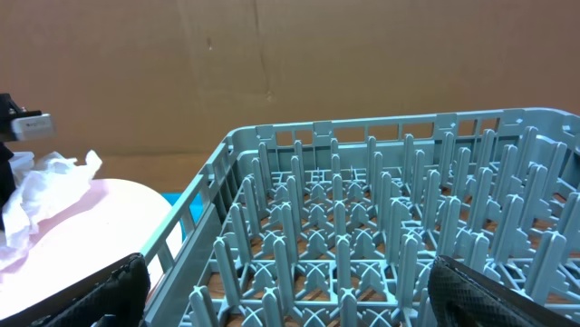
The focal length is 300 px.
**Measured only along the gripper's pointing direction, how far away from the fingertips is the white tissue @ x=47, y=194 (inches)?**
8.1 inches along the approach axis.

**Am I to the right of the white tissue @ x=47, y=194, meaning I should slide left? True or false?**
true

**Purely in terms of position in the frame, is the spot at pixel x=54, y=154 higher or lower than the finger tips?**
In the frame, the spot at pixel x=54, y=154 appears higher than the finger tips.

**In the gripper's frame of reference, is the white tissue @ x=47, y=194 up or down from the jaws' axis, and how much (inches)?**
It's 3.8 inches down in the gripper's frame.

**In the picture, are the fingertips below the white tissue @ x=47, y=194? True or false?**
True.

